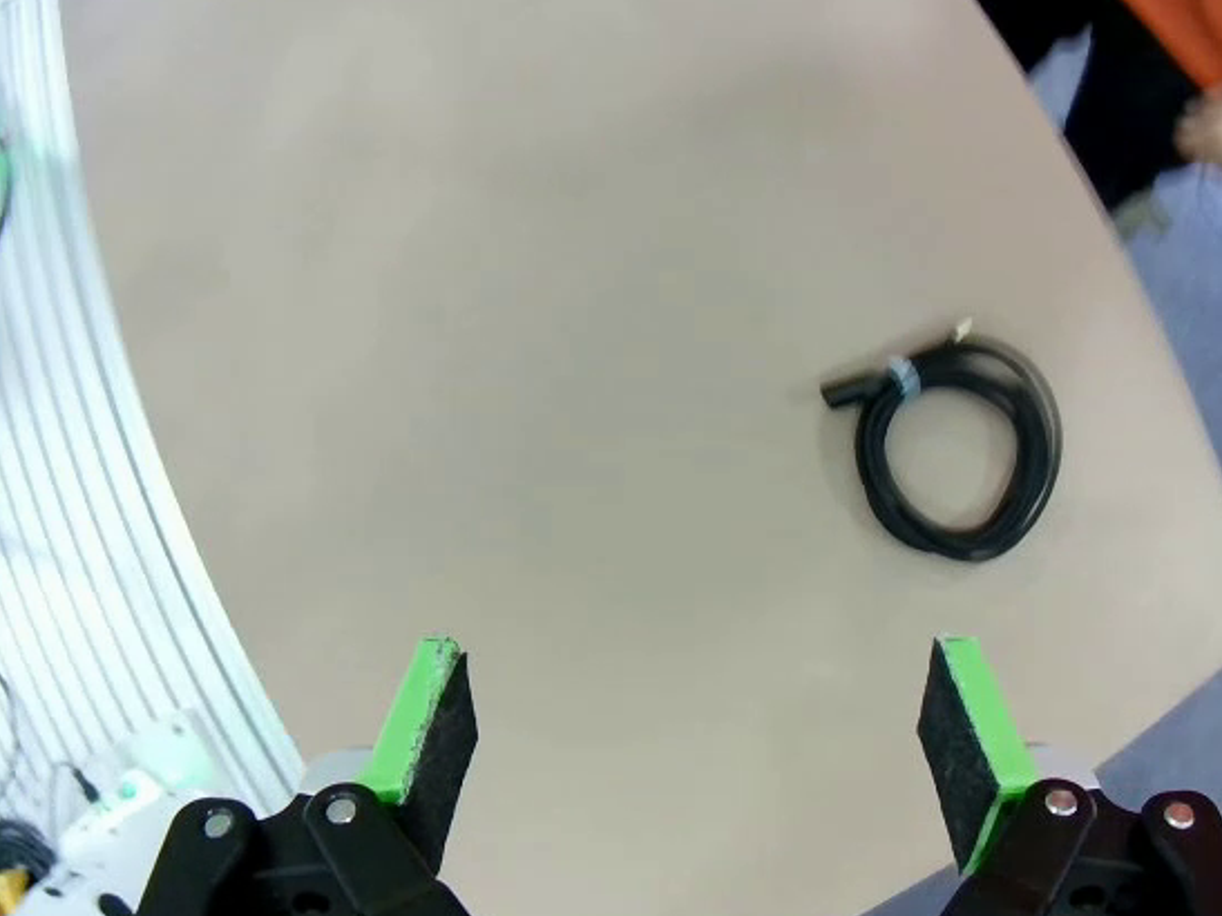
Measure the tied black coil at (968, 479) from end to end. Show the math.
Real span: about 12.3 cm
Opposite edges: (921, 350), (996, 554)
Span in pixels = sqrt((996 - 921)^2 + (554 - 350)^2) = 217 px
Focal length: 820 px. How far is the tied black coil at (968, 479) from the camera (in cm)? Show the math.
Distance from the camera = focal length * real span / span in pixels = 820 * 12.3 / 217 = 46.5 cm
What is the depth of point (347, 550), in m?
0.44
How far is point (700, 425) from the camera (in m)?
0.45
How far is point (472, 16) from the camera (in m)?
0.45
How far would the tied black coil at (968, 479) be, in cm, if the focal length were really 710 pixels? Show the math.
Distance from the camera = focal length * real span / span in pixels = 710 * 12.3 / 217 = 40.2 cm
